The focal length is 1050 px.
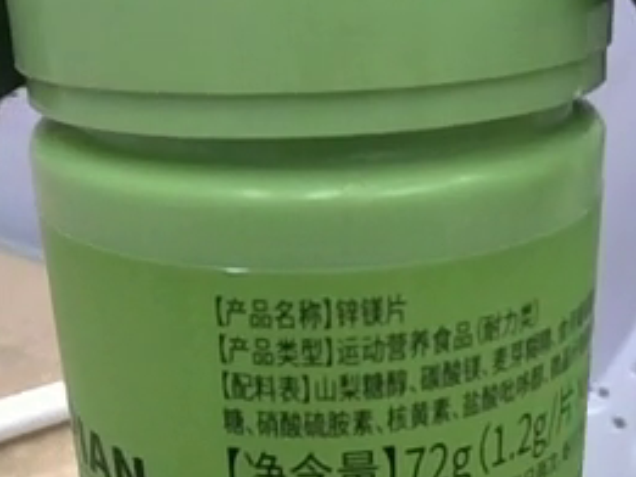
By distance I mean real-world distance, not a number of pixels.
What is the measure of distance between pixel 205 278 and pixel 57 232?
0.62 inches

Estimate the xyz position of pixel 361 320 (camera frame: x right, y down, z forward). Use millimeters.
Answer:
(3, 6, 78)

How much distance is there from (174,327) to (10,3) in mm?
27

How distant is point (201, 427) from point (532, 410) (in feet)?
0.090

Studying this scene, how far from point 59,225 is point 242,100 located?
21mm

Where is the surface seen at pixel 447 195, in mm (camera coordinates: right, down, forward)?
(9, -3, 76)

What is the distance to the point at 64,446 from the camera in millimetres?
679

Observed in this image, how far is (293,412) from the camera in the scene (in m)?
0.080

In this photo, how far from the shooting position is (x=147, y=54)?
2.91 inches

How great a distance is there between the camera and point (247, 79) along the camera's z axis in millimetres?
72

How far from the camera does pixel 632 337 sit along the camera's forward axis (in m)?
0.499

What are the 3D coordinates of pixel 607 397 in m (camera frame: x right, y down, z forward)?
(0.144, 0.079, 0.506)

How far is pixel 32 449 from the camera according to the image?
67.0 centimetres

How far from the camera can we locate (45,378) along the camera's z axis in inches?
28.88

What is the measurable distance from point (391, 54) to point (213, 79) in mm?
12

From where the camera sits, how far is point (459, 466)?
0.084 meters

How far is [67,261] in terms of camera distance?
0.087 metres
